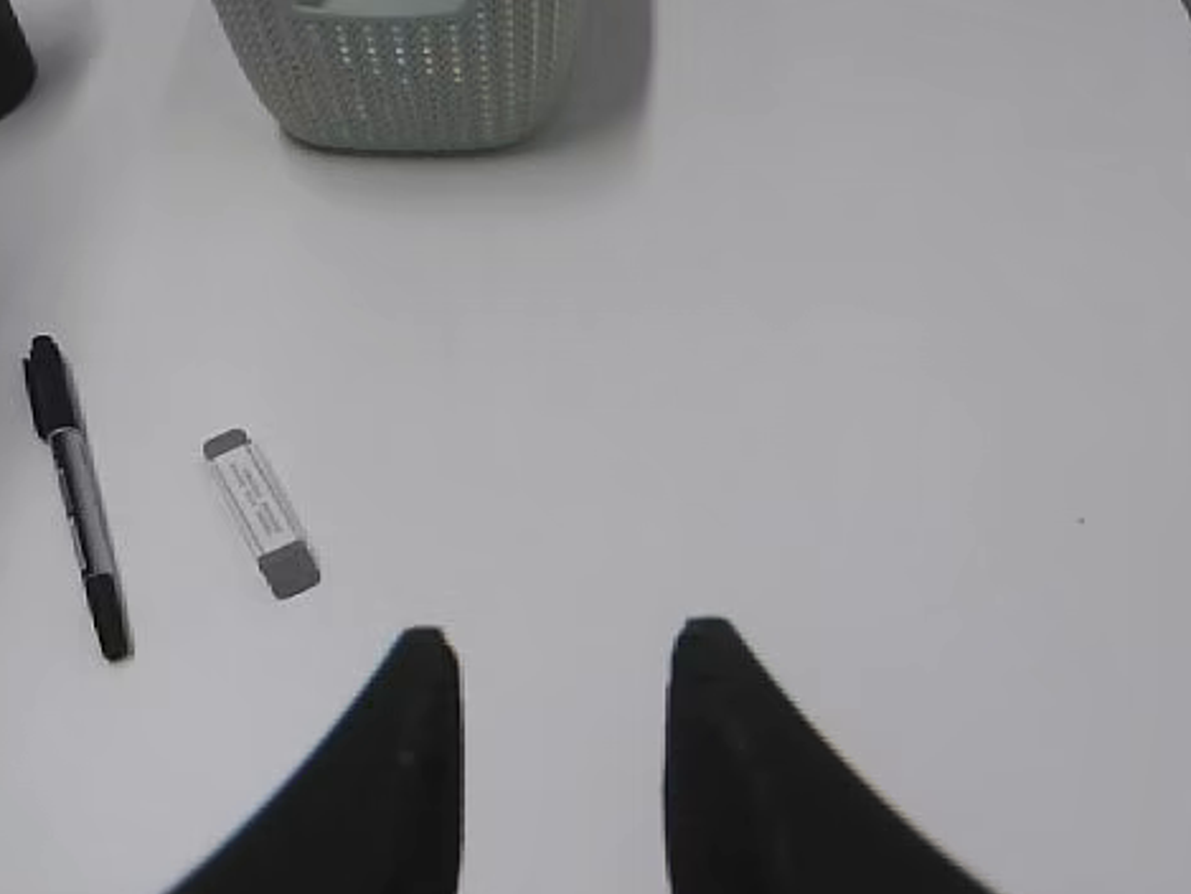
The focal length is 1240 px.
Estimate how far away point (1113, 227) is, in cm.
47.5
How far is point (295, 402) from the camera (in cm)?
43.5
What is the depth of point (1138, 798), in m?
0.342
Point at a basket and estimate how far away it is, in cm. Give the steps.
Position in the image: (399, 24)
Opposite edges: (222, 24), (577, 24)
Span in the image = 577 - 222 = 355 px
True span: about 13.5 cm
Depth = focal length * true span / span in the image = 1240 * 13.5 / 355 = 47.2 cm
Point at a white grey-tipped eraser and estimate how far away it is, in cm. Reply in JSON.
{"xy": [247, 481], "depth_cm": 40.3}
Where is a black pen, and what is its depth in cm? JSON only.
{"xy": [49, 379], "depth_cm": 43.5}
